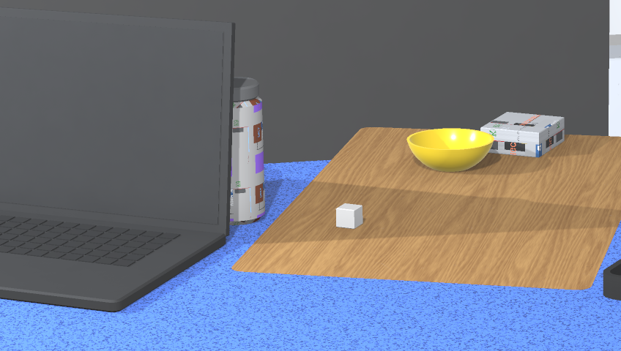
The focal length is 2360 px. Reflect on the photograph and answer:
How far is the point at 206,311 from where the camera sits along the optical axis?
7.051 ft

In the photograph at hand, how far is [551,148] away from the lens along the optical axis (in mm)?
2673

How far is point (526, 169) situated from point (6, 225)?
0.587m

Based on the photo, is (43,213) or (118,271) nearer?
(118,271)

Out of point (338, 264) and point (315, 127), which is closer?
point (338, 264)

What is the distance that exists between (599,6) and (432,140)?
450mm

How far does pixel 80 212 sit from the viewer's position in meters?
2.408

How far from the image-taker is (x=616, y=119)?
5.175 m

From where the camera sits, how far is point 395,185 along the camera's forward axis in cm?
254.6

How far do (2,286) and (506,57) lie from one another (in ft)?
3.251

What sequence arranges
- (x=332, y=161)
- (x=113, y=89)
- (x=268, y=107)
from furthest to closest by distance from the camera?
1. (x=268, y=107)
2. (x=332, y=161)
3. (x=113, y=89)

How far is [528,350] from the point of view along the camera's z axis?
79.75 inches

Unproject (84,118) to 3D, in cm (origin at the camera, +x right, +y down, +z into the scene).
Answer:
(-22.9, -5.8, 239.3)

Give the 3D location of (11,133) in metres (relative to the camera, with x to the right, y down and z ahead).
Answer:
(-0.308, -0.043, 2.430)

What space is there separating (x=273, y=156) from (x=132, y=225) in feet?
2.037

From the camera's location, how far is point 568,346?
6.667ft

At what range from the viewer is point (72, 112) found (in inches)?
94.43
